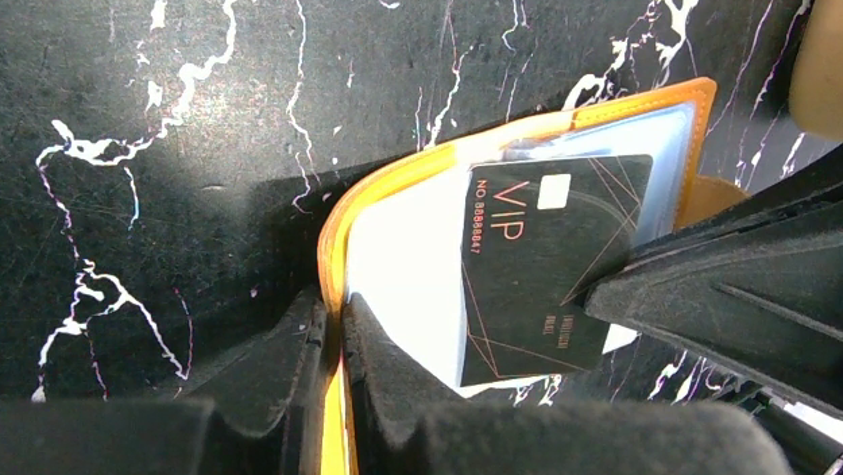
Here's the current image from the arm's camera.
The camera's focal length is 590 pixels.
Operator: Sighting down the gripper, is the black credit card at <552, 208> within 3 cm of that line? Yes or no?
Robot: no
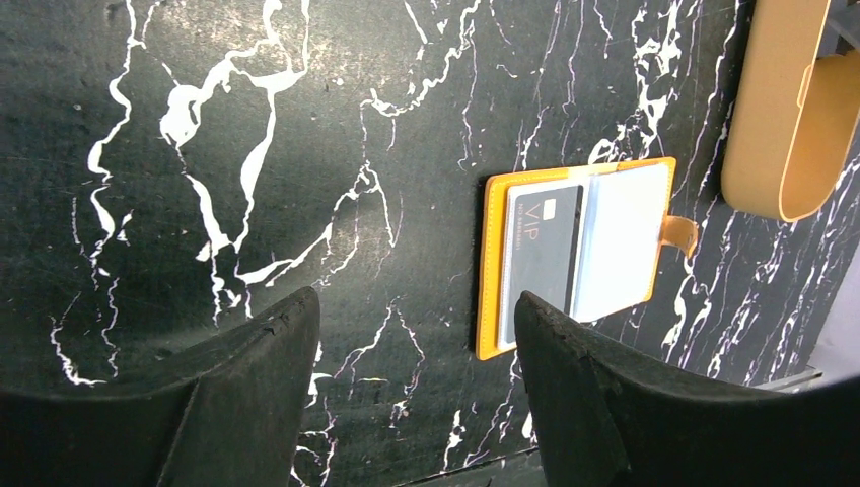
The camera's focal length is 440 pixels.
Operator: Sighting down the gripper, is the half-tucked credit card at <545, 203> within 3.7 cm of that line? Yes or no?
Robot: no
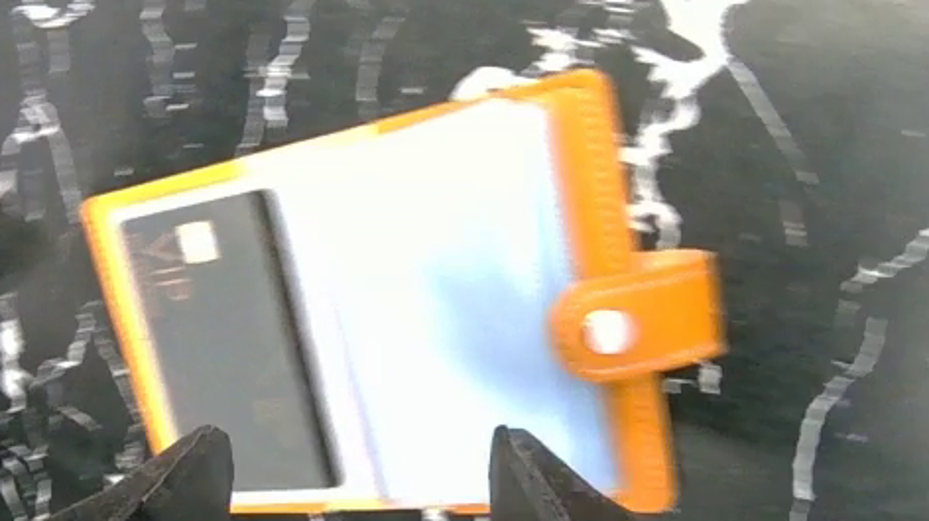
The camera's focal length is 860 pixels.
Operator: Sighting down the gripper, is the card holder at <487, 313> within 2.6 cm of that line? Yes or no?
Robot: no
